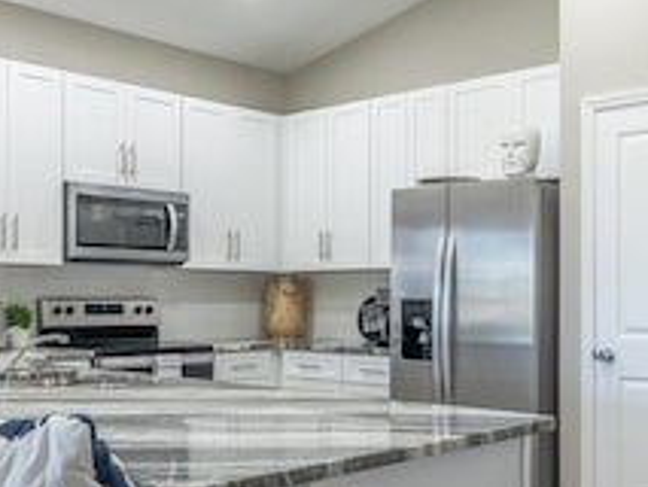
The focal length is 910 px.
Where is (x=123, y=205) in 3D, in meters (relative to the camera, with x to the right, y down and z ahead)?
(-1.09, -0.20, 5.27)

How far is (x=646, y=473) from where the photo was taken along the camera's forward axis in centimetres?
382

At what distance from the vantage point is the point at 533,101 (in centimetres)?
481

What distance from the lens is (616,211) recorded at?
13.1 ft

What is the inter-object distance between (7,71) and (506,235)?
270 centimetres

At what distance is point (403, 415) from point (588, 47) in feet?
8.33

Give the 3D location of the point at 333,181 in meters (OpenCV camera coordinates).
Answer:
(0.09, -0.39, 5.87)

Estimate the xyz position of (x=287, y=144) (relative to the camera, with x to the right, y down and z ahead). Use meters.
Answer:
(-0.21, -0.65, 6.19)

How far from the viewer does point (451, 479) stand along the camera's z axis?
6.45 ft

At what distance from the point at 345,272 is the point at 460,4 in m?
1.88

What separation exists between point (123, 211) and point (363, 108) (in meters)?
1.58

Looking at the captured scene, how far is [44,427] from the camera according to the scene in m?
1.47

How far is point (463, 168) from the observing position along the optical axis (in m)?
5.12

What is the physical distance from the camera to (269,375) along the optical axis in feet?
18.7

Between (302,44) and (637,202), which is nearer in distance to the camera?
(637,202)

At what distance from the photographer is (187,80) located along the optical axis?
6026 millimetres

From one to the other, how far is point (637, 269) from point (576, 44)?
1099mm

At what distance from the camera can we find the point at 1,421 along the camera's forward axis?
154 cm

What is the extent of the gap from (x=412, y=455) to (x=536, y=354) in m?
2.49
